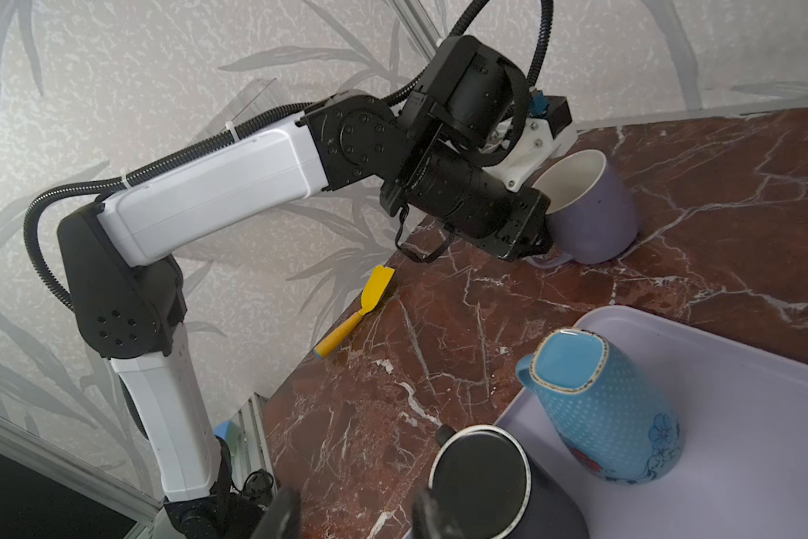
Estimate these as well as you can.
Question: If a tool sits on the right side of the lavender mug at pixel (589,214) in the camera's view and pushes it sideways, will the lavender mug at pixel (589,214) move away from the gripper?
Answer: No.

Question: Which way should the gripper move sideways to back away from the black mug at pixel (519,518), right or left, from the camera's view?
Answer: Left.

Question: If a background remover erased everything farther away than the nearer of the black mug at pixel (519,518) and the lavender mug at pixel (589,214), would the black mug at pixel (519,518) be erased?
Answer: No.

